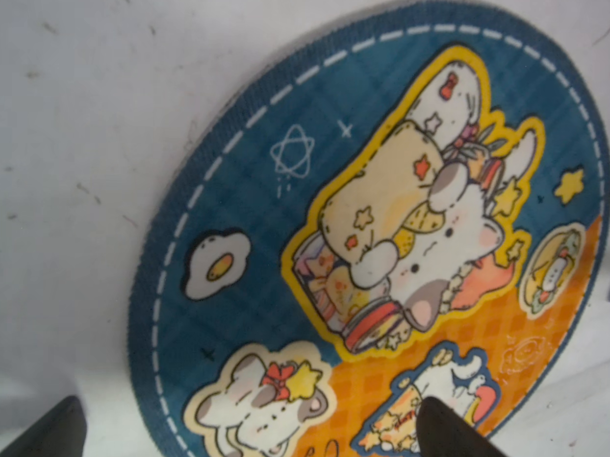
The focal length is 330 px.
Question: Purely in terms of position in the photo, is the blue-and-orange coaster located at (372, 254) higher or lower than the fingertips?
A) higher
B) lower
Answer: A)

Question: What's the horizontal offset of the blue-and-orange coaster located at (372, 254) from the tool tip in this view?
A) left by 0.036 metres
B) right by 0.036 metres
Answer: B)

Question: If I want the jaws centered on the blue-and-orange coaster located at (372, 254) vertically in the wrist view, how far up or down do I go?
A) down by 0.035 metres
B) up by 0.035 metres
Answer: B)

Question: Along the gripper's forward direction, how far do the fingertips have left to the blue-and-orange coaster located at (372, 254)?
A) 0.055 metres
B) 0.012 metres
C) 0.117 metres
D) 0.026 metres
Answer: D)

